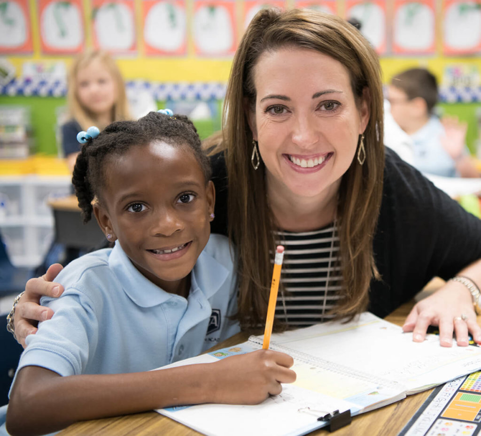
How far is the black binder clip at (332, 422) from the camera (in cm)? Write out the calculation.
Edges: (317, 420), (351, 417)
True span ≈ 4.8 cm
Span in pixels = √((351 − 317)² + (420 − 417)²) = 34 px
Focal length ≈ 560 px
Distance from the camera = focal length × true span ÷ span in pixels = 560 × 4.8 ÷ 34 = 79.1 cm
